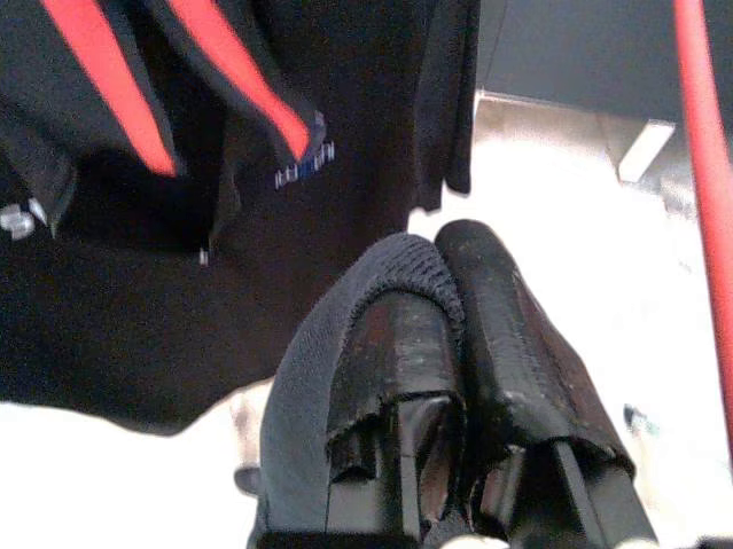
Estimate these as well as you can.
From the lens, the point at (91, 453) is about 0.713 m away.
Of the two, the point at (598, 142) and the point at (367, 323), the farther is the point at (598, 142).
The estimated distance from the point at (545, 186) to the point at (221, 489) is 0.895 m.
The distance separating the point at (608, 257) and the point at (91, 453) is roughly 0.999 m.
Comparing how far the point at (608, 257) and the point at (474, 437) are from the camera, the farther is the point at (608, 257).
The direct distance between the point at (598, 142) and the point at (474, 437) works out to 1.285 m.
